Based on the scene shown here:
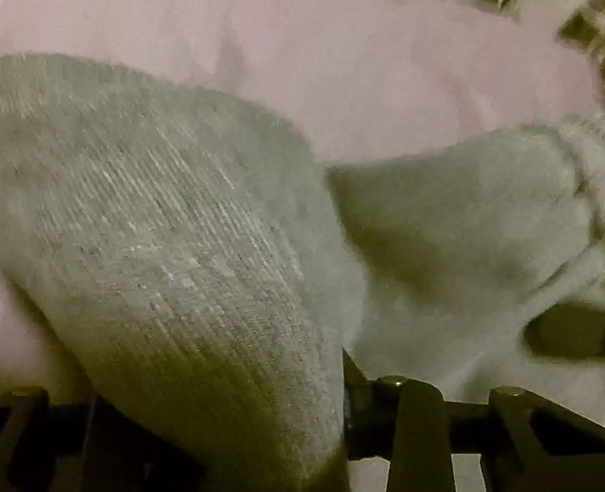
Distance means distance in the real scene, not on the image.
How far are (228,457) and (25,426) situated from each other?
0.124ft

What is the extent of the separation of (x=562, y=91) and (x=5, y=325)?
2.295ft

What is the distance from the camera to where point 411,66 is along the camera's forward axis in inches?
17.67

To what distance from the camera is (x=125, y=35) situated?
0.954 feet

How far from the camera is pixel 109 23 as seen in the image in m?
0.290

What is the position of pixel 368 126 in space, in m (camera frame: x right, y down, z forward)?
(0.046, -0.082, 0.360)

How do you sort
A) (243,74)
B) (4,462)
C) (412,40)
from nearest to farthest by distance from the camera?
(4,462)
(243,74)
(412,40)

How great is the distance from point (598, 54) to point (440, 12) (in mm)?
527

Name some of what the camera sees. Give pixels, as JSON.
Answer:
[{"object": "grey pants", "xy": [178, 228]}]

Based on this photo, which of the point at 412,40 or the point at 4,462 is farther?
the point at 412,40

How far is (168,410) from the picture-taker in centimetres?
9.2

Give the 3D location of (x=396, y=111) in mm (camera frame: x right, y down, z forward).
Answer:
(72, -101, 390)

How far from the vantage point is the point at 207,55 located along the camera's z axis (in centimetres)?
31.7

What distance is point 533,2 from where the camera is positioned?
116.1 cm

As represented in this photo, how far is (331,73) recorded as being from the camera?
37.6 centimetres

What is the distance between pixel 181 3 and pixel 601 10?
1.296 meters

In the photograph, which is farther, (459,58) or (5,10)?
(459,58)

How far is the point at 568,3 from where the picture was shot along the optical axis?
1085 mm
